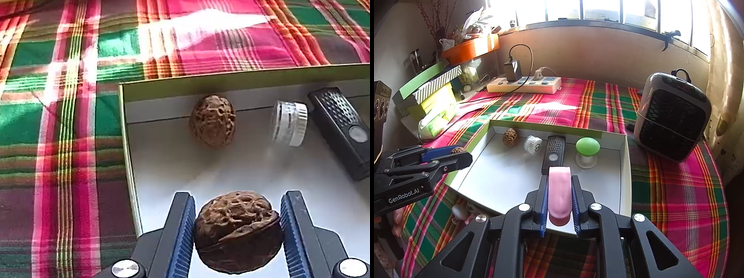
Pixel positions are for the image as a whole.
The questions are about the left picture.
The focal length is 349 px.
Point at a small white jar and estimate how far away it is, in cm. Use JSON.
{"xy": [288, 122], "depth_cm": 20.5}
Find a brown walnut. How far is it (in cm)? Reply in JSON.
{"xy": [238, 231], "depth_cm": 10.3}
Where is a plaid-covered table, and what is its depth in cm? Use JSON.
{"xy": [22, 159], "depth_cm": 18.3}
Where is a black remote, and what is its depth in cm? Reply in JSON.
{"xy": [347, 140], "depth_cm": 20.5}
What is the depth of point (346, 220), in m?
0.191
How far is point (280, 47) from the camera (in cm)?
29.9
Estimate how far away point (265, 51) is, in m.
0.291
